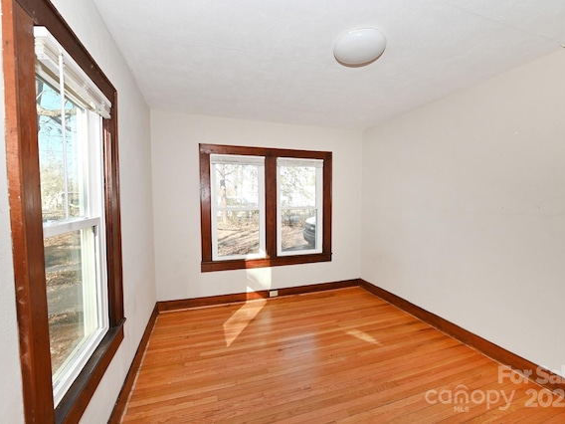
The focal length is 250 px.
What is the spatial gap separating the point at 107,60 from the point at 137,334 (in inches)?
80.5

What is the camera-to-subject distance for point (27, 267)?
79 centimetres

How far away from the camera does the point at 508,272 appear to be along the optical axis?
2044mm

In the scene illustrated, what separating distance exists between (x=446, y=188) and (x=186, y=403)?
2909 millimetres

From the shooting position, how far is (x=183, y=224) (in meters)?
3.08

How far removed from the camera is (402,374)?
1.95m

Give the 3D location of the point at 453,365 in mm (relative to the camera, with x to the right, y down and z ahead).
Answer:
(1419, 1278, 2058)

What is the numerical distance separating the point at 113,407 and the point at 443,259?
2982mm

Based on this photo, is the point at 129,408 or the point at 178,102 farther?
the point at 178,102

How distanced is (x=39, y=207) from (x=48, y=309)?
16.9 inches

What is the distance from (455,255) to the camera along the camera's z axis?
2460 mm

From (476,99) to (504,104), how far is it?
246mm

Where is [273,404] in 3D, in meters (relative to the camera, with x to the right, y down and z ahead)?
(-0.06, 1.29, 1.66)

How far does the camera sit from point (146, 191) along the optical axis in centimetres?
260

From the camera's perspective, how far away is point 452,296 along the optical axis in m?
2.49

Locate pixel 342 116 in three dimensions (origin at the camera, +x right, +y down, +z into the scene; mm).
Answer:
(763, -1208, 3138)

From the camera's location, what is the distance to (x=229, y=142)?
125 inches

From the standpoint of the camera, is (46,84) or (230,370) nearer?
(46,84)

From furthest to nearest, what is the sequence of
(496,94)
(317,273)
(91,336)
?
(317,273), (496,94), (91,336)

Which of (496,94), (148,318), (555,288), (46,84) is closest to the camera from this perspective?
(46,84)

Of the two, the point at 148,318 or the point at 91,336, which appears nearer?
the point at 91,336

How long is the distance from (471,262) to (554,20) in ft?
5.98

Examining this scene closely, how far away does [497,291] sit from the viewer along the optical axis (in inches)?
83.2
